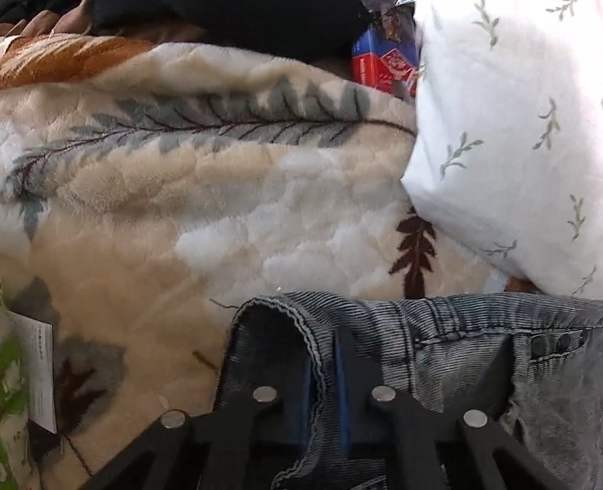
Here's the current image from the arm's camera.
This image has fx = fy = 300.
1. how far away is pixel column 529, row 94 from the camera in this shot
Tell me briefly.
Approximately 13.3cm.
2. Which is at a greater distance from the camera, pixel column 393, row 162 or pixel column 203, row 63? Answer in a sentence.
Pixel column 393, row 162 sits farther back.
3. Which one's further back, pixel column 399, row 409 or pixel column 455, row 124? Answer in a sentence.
Pixel column 455, row 124 lies farther out.
